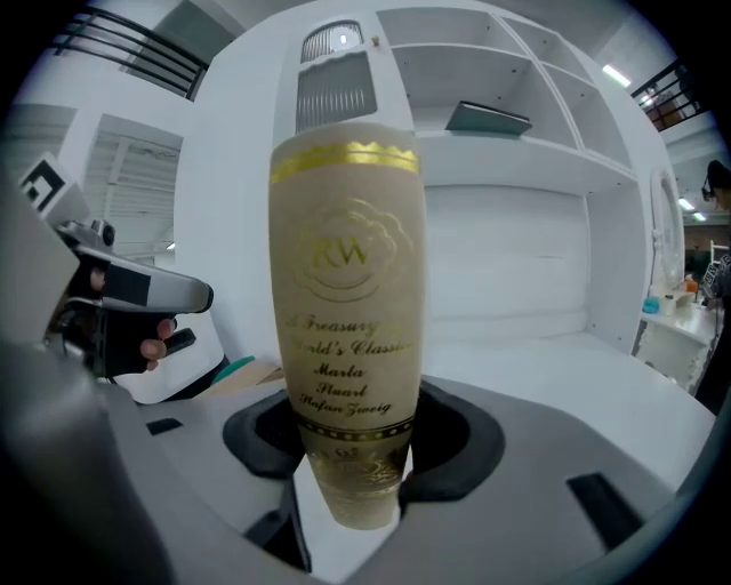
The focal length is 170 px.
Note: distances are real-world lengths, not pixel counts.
how far apart pixel x=213, y=273 and pixel x=509, y=203 -> I get 53.0 in.
Is pixel x=289, y=253 or pixel x=516, y=317 the nearer one? -> Pixel x=289, y=253 is closest.
How do pixel x=213, y=273 and pixel x=257, y=185 compare, which is closer to the camera? -> Pixel x=257, y=185 is the nearer one.
depth from camera for pixel x=263, y=181 -> Roughly 23.4 in from the viewpoint.
